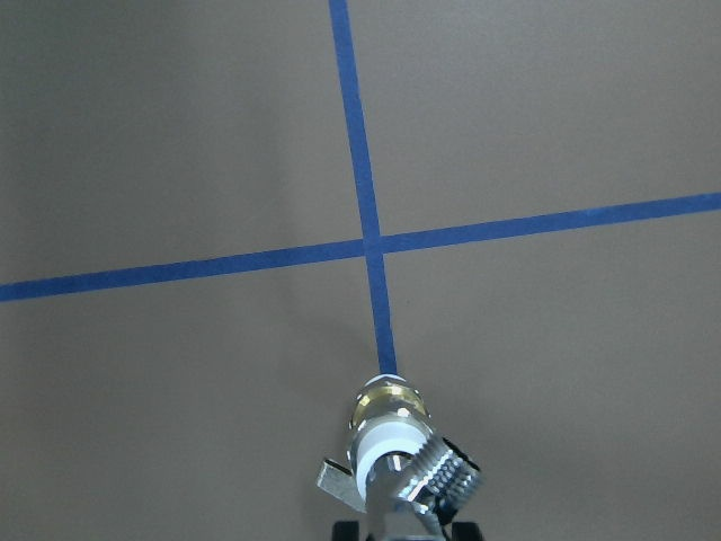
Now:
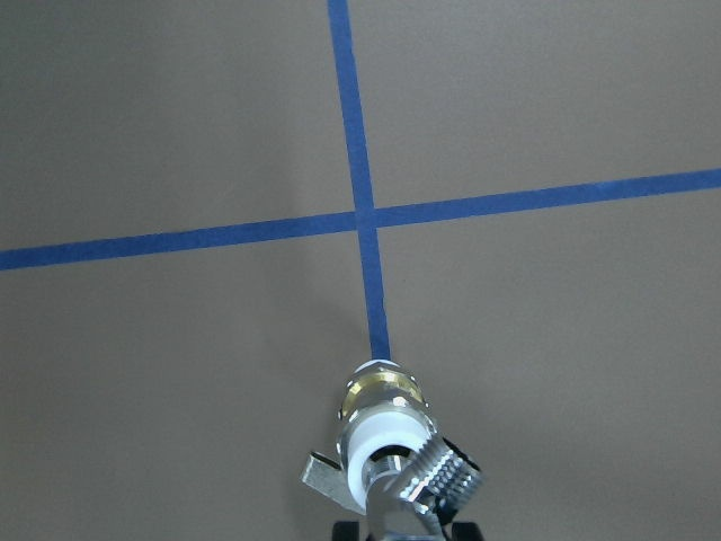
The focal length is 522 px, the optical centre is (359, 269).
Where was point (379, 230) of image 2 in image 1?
[385, 256]
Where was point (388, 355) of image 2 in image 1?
[395, 370]
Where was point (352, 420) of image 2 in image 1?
[360, 430]
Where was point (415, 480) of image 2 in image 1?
[414, 480]
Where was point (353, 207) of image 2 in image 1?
[361, 235]
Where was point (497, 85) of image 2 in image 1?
[491, 122]
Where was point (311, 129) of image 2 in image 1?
[322, 165]
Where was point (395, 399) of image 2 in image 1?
[400, 410]
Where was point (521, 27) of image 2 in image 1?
[512, 70]
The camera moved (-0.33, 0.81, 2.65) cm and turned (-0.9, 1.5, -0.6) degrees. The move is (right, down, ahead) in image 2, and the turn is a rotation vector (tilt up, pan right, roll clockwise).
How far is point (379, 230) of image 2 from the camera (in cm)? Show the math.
Match in image 1: (385, 256)
Lens distortion: small
Without the rotation = (385, 256) rotated by (0.9, -1.5, 0.6) degrees = (372, 248)
Disparity in y = 248 − 230 = 18 px
Pixels from centre = 248 − 269 = -21 px
Depth = (focal length × move down − pixels from centre × move ahead) / disparity = (522 × 0.81 − (-21) × 2.65) / 18 = (422.82 − (-55.65)) / 18 = 478.47 / 18 = 26.6 cm
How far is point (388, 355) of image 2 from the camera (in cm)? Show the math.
Match in image 1: (395, 370)
Lens distortion: small
Without the rotation = (395, 370) rotated by (0.9, -1.5, 0.6) degrees = (380, 362)
Disparity in x = 380 − 388 = -8 px, too small to triangulate
Depth ≈ 27.8 cm
